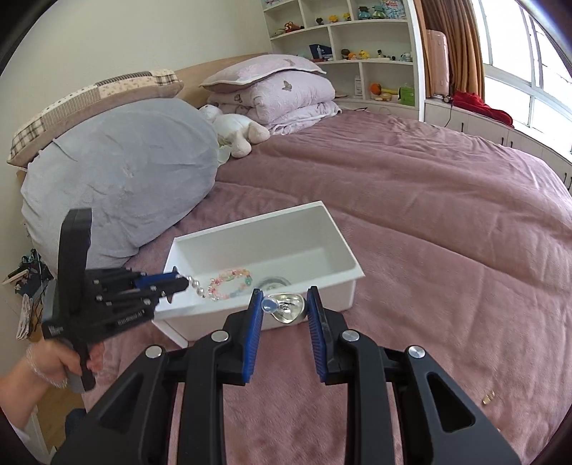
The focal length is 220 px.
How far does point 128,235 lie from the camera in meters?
0.43

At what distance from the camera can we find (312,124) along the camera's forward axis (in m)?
1.09

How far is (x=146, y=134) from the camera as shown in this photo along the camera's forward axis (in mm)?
403

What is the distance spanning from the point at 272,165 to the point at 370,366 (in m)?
0.70

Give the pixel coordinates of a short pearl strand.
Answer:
[195, 286]

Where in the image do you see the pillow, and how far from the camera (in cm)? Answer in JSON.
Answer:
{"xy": [125, 172], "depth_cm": 37.7}

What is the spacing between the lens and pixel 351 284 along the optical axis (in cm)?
27.5

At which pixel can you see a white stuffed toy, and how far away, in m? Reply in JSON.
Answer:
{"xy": [236, 132], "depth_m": 0.836}

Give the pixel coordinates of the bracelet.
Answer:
(229, 283)

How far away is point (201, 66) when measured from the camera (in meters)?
0.98

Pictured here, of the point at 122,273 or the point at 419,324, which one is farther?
the point at 419,324

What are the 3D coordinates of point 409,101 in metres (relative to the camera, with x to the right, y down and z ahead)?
(0.757, -0.839, 1.000)

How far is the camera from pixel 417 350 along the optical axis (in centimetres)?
6.6

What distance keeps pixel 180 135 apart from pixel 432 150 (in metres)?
0.85

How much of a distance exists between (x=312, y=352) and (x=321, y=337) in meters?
0.23

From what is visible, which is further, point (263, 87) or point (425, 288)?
point (263, 87)

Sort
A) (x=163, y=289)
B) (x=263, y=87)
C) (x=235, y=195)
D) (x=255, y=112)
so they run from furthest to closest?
(x=255, y=112), (x=263, y=87), (x=235, y=195), (x=163, y=289)

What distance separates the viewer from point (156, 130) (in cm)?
42.2

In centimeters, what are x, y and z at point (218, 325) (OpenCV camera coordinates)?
(-9.7, 12.5, 28.5)

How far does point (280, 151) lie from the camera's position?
756 millimetres

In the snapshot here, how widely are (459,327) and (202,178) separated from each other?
0.67m
